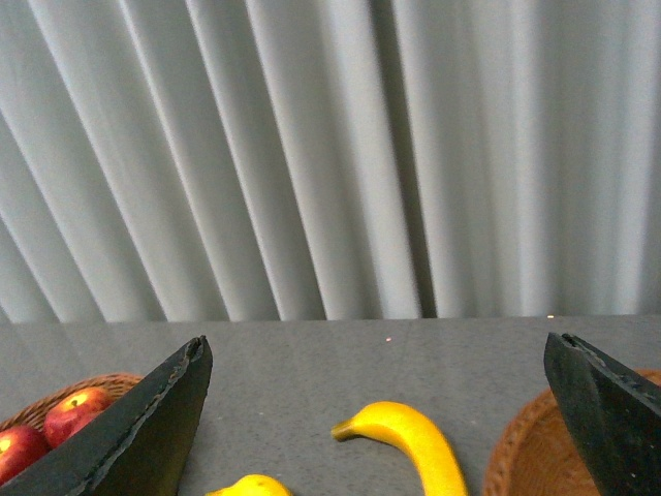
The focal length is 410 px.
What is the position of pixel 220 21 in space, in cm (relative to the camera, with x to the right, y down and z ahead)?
(-13.9, -29.1, 51.1)

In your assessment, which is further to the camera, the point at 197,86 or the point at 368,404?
the point at 197,86

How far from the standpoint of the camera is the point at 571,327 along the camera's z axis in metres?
0.513

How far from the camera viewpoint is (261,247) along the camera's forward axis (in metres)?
0.642

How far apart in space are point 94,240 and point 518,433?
744 millimetres

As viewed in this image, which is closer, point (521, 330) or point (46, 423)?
point (46, 423)

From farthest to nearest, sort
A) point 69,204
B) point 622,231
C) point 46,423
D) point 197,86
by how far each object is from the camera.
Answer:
point 69,204 > point 197,86 > point 622,231 > point 46,423

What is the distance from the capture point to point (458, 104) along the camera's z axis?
49.0 centimetres

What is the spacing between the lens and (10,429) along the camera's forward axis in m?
0.462

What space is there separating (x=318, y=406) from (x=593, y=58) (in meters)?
0.491

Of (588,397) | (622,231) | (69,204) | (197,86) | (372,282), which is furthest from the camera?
(69,204)

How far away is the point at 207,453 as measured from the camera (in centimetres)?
45.8

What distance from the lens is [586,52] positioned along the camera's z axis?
43.4 centimetres

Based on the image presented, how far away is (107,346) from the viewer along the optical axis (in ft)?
2.459

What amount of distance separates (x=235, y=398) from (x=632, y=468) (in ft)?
1.690

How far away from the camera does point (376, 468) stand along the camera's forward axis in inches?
15.36

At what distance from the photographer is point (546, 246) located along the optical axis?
52.2cm

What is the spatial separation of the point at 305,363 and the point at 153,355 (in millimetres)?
286

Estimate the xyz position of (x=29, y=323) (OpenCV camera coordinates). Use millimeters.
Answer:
(-705, 165, 950)

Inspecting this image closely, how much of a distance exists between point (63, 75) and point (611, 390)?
74.0 cm

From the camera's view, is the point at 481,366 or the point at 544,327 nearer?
the point at 481,366

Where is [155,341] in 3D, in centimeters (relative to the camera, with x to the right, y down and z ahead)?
(-31.3, 15.7, 72.9)

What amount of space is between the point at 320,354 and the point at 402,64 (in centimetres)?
38.9
